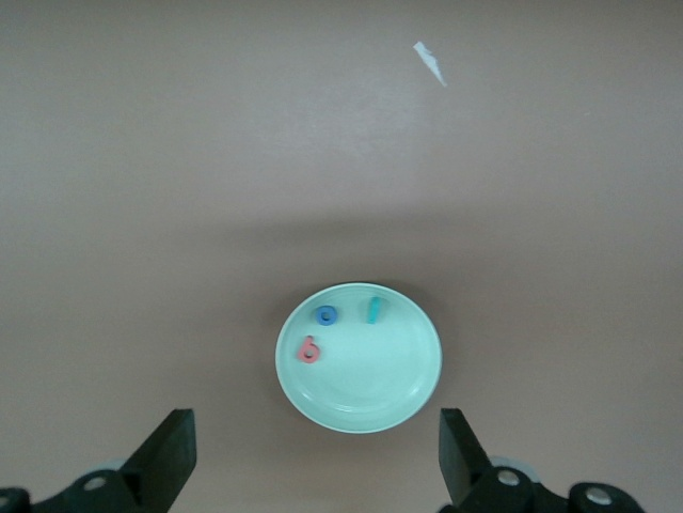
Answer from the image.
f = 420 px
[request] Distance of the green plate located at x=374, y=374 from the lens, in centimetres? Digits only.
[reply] 52.3
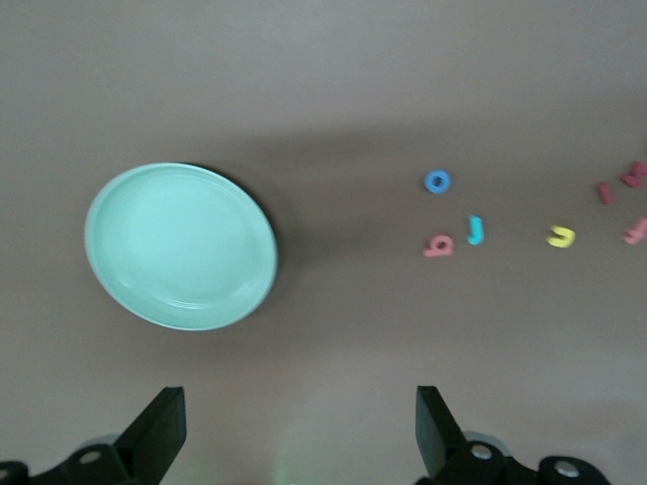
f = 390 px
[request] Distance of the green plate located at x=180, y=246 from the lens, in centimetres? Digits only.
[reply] 43.9
